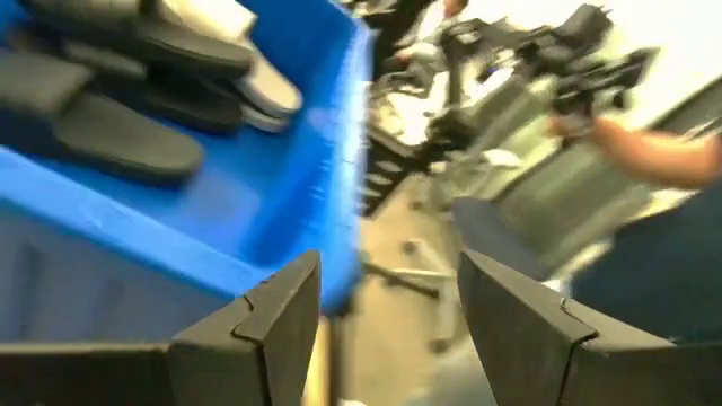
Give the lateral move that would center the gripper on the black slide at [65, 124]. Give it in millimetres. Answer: For the fingers to line up with the black slide at [65, 124], the hand should shift 292 millimetres to the left.
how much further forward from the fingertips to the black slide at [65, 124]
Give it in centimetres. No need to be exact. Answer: Looking down the gripper's axis, the fingertips are behind the black slide at [65, 124] by 25 centimetres.
